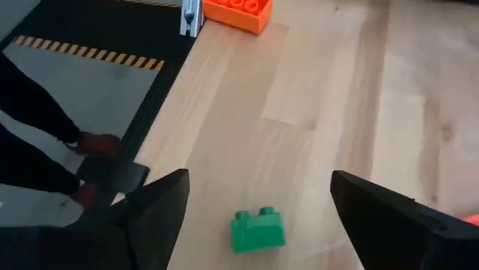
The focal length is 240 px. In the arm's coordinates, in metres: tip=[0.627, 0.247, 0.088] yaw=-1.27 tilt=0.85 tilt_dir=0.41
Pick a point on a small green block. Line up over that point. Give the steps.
Small green block: pixel (257, 230)
Going straight down, the gripper lands at: (268, 203)
Error right in the picture ≈ -0.008 m
Error up in the picture ≈ -0.018 m
Picture right, in the arm's axes = (cos(yaw), sin(yaw)) = (cos(-1.27), sin(-1.27)) = (0.296, -0.955)
Picture up, in the arm's axes = (-sin(yaw), cos(yaw)) = (0.955, 0.296)
Move = error right · picture right + error up · picture up = -0.008 · (0.296, -0.955) + (-0.018) · (0.955, 0.296) = (-0.020, 0.002) m
New position = tip + move = (0.627, 0.247) + (-0.020, 0.002) = (0.607, 0.249) m
Distance to move = √((-0.020)² + 0.002²) = 0.02010 m
Lined up before the move (within 0.02 m)? 0.02010 ≥ 0.02, so no
